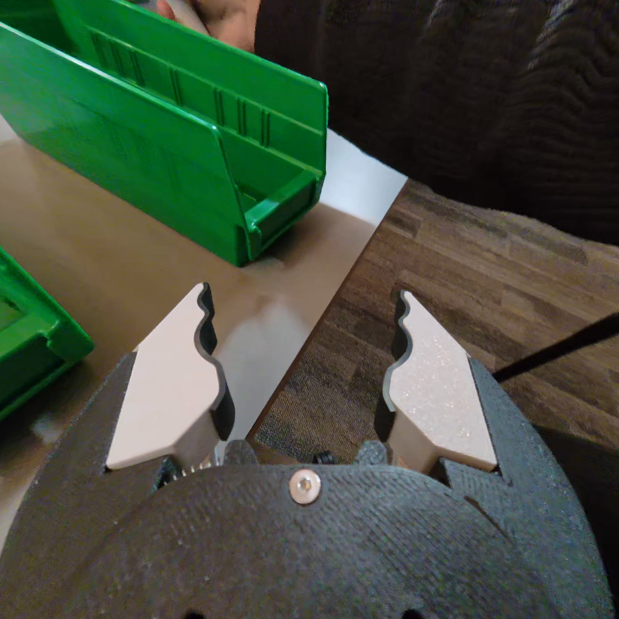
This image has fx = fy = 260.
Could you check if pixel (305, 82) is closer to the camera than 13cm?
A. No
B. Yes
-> A. No
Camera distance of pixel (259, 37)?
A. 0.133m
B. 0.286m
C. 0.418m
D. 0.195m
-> D. 0.195m
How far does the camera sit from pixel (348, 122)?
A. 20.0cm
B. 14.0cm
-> A. 20.0cm
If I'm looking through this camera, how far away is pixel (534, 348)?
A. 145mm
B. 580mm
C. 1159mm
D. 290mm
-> C. 1159mm
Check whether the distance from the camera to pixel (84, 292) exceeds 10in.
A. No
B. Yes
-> A. No
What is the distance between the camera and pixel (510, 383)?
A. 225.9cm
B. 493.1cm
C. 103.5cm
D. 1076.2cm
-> C. 103.5cm
